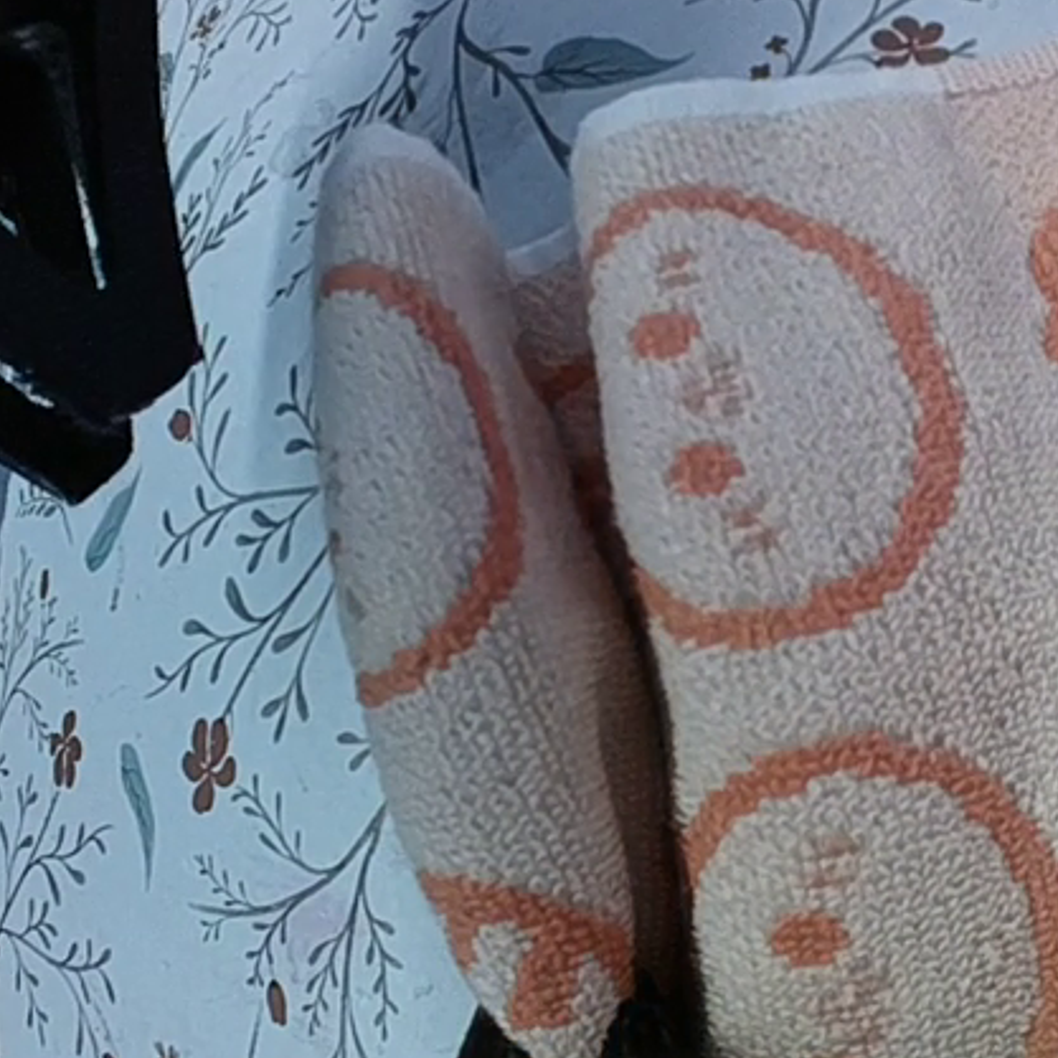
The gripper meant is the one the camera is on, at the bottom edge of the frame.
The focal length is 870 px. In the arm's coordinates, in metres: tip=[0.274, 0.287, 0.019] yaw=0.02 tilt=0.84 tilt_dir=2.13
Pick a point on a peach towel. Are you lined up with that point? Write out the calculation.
Peach towel: pixel (973, 402)
Spot straight below the gripper: (629, 978)
Error right in the picture: about 0.051 m
Error up in the picture: about 0.061 m
Picture right, in the arm's axes = (cos(yaw), sin(yaw)) = (cos(0.02), sin(0.02)) = (1.000, 0.020)
Picture up, in the arm's axes = (-sin(yaw), cos(yaw)) = (-0.020, 1.000)
Move = error right * picture right + error up * picture up = 0.051 * (1.000, 0.020) + 0.061 * (-0.020, 1.000) = (0.050, 0.062) m
Goal = tip + move = (0.274, 0.287) + (0.050, 0.062) = (0.324, 0.349) m
Distance to move = sqrt(0.050^2 + 0.062^2) = 0.080 m
Lined up (within 0.02 m)? 0.080 >= 0.02, so no
